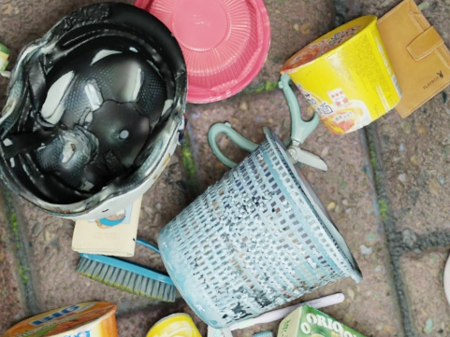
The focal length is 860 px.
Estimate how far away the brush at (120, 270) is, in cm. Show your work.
Edge pixels: (76, 264), (177, 290)
True size across the line of sight ≈ 13.8 cm
Size in the image = √((177 - 76)² + (290 - 264)²) = 104 px
Depth = focal length · true size / size in the image = 860 · 13.8 / 104 = 114.1 cm
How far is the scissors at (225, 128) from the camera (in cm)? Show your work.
Edge pixels: (210, 127), (316, 126)
True size across the line of sight ≈ 14.5 cm
Size in the image = √((316 - 210)² + (127 - 126)²) = 106 px
Depth = focal length · true size / size in the image = 860 · 14.5 / 106 = 117.6 cm
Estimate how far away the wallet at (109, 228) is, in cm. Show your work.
Edge pixels: (74, 226), (138, 226)
True size across the line of sight ≈ 8.5 cm
Size in the image = 138 - 74 = 64 px
Depth = focal length · true size / size in the image = 860 · 8.5 / 64 = 114.2 cm
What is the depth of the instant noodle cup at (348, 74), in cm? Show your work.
Edge pixels: (281, 74), (376, 18)
True size across the line of sight ≈ 14.4 cm
Size in the image = √((376 - 281)² + (74 - 18)²) = 110 px
Depth = focal length · true size / size in the image = 860 · 14.4 / 110 = 112.6 cm
